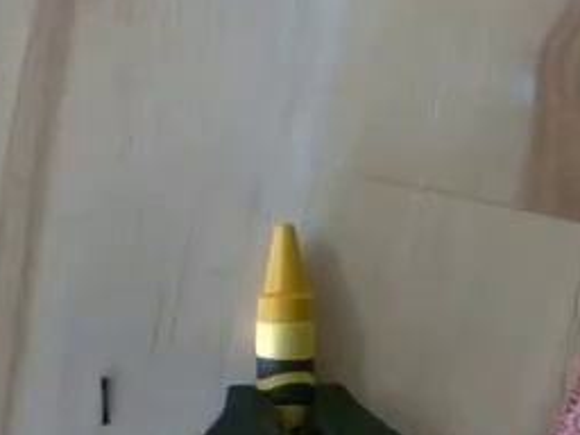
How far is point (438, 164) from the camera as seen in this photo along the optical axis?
0.11 meters

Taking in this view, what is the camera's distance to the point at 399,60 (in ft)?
0.37

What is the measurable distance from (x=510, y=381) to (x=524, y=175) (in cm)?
3.1

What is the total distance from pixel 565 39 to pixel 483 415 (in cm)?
5.8

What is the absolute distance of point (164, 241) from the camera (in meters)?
0.11

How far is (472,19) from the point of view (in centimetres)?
11.4

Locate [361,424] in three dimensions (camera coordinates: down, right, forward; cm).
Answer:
(2.5, 0.9, 8.8)

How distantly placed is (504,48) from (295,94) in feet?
0.10

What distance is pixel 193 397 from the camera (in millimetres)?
106

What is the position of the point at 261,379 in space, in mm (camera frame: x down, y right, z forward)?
(23, -4, 101)

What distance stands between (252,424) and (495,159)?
0.06m

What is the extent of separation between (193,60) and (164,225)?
0.079 feet

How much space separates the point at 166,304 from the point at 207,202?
16 millimetres

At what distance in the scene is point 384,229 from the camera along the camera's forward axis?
11.1 centimetres

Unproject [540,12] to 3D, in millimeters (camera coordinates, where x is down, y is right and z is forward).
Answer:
(-30, 37, 115)

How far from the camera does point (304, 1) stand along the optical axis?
110 millimetres

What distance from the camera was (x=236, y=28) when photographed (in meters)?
0.11

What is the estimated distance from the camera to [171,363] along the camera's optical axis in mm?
106
